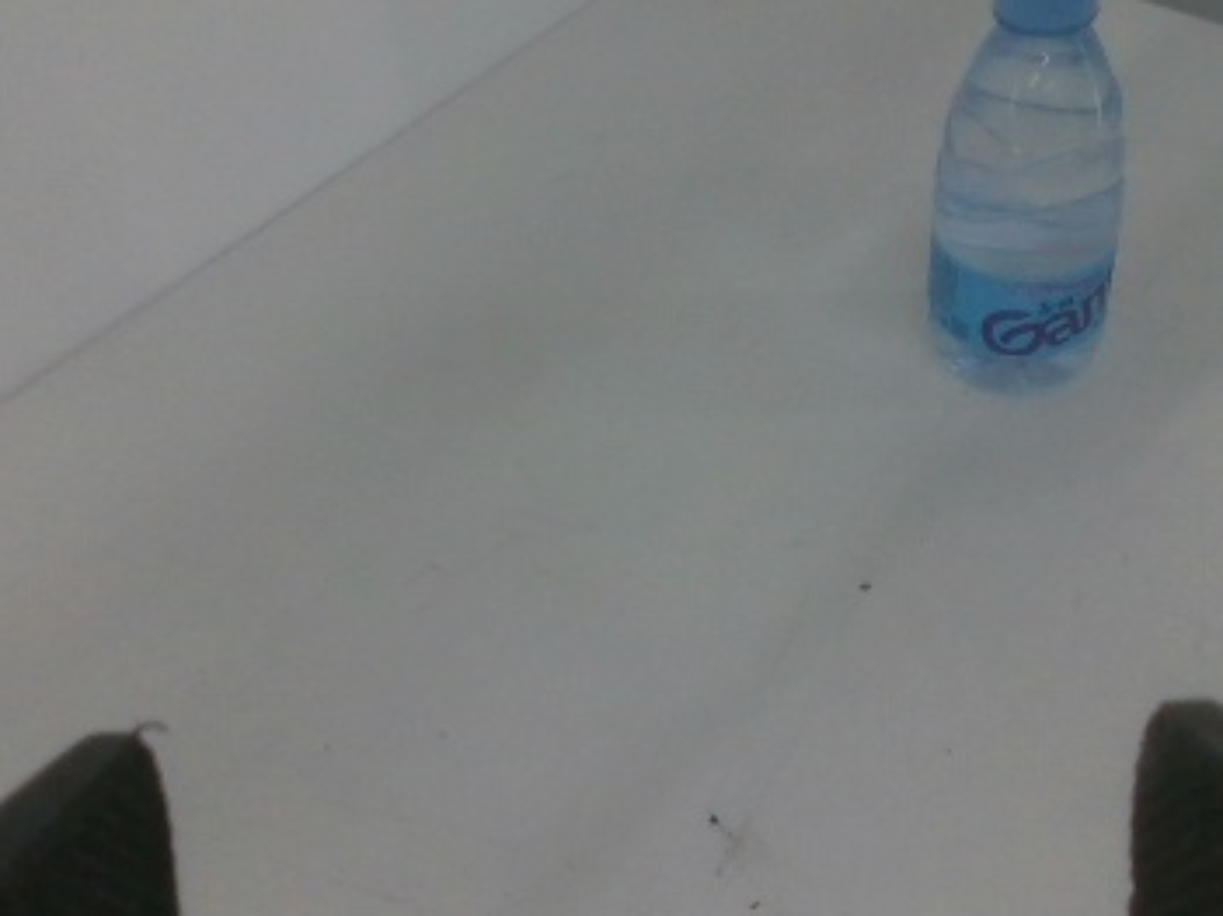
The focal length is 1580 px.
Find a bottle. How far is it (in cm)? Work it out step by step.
Pixel: (1026, 231)
Opposite edges: (939, 167), (1120, 167)
Size in pixels = 1120 - 939 = 181 px
Real size ≈ 5.8 cm
Distance = focal length * real size / size in pixels = 1580 * 5.8 / 181 = 50.6 cm
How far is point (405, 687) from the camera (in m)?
0.543
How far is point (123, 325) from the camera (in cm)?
70.0
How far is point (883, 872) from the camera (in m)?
0.467
